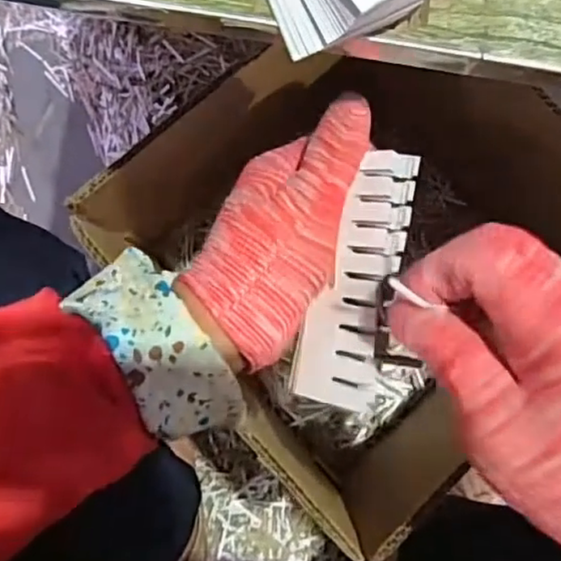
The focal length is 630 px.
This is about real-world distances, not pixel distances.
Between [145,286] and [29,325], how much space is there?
5.1 centimetres

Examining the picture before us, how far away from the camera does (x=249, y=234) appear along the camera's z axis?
270 mm

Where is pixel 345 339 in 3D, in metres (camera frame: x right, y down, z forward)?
(0.029, 0.025, 0.288)

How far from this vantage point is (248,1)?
22.8cm

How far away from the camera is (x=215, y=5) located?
0.748 feet

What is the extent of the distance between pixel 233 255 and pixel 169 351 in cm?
4.7

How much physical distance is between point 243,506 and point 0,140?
0.480 metres

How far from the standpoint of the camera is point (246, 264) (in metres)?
0.268

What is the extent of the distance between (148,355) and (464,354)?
0.123 meters

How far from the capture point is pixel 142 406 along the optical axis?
0.267 meters

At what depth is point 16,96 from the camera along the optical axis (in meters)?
0.725

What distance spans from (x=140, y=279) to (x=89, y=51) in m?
0.541

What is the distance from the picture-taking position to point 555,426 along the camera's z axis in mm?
209

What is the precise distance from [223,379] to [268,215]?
0.239 ft

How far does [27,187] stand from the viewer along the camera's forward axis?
721 millimetres

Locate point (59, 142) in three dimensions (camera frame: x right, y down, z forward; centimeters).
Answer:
(-25.2, -16.0, 72.3)

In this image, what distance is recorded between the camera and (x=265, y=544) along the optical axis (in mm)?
679

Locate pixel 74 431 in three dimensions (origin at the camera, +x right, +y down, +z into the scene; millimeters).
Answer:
(-80, 57, 261)
